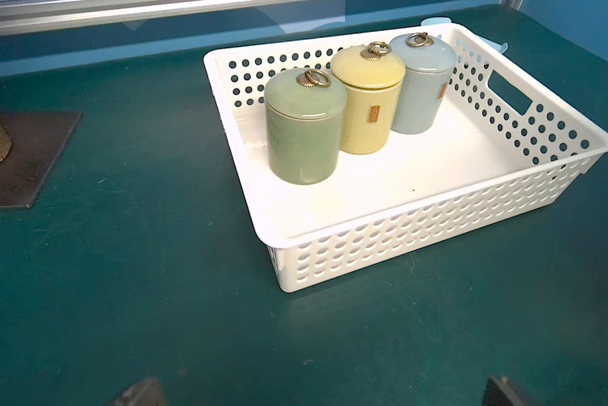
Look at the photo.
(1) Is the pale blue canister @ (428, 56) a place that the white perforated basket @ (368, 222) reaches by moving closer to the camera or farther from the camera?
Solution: Farther.
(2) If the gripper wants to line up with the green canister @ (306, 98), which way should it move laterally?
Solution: Left.
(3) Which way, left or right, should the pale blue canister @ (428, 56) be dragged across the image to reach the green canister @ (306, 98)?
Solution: Left.
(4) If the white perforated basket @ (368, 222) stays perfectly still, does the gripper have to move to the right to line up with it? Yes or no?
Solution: Yes.
